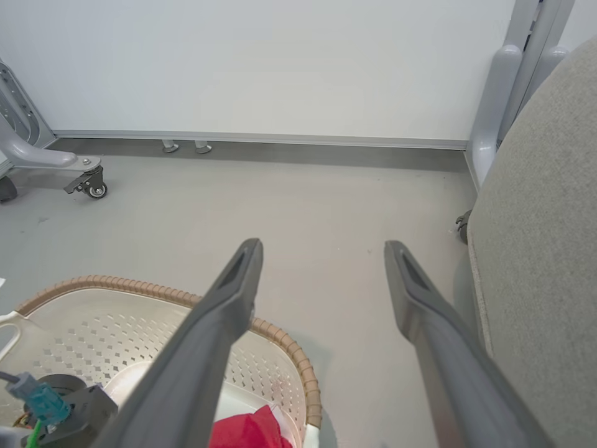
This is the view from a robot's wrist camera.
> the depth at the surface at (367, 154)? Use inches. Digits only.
26.3
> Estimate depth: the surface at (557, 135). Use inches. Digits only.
7.4
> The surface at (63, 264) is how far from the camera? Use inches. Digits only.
20.6
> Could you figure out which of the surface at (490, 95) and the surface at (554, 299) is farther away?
surface at (490, 95)
